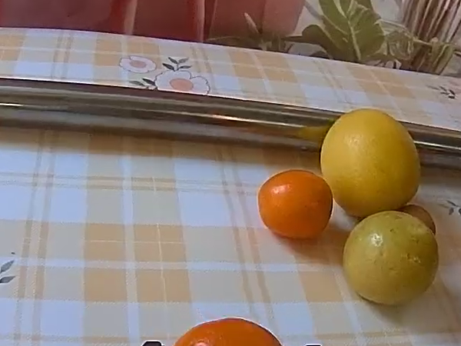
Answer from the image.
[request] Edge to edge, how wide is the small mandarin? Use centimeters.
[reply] 3.9 centimetres.
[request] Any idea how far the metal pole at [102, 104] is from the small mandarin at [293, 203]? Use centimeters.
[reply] 12.5 centimetres.
